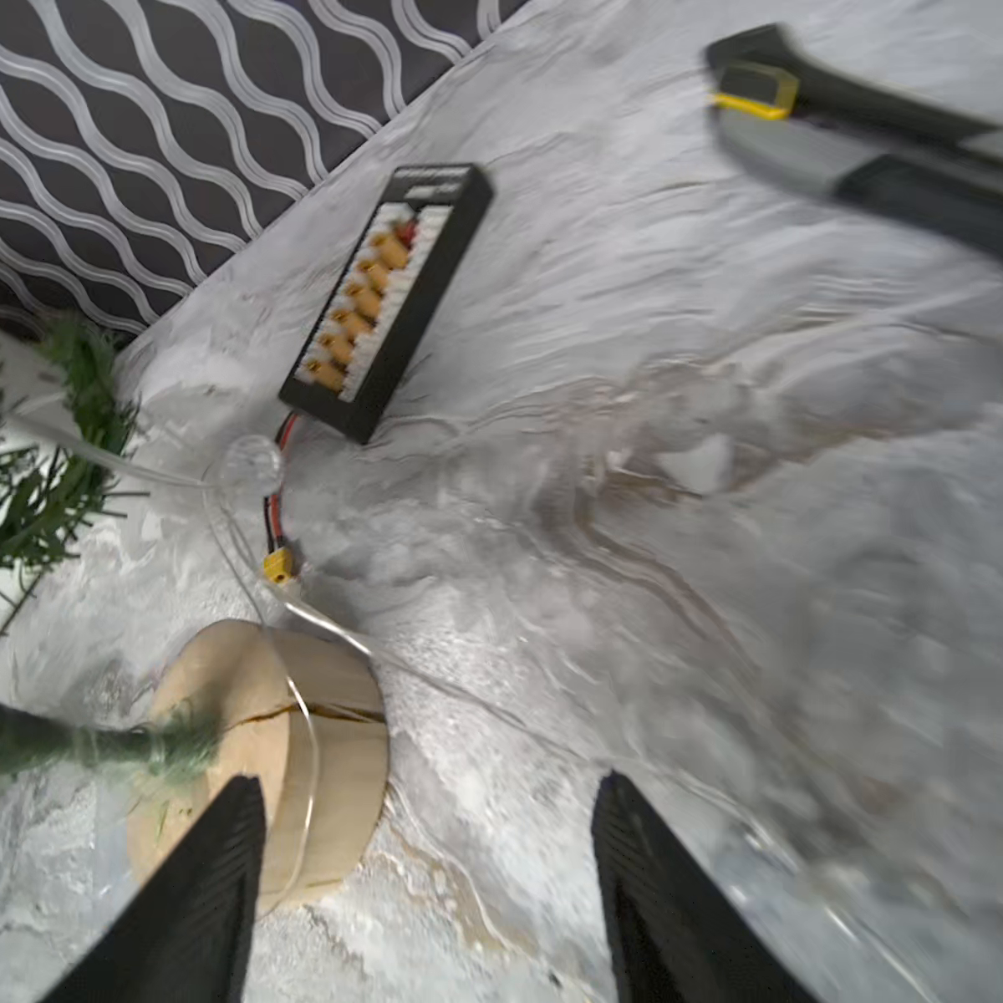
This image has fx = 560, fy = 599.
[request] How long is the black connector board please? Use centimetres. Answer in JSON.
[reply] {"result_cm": 14.2}
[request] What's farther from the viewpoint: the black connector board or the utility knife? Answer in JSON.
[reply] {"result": "black connector board"}
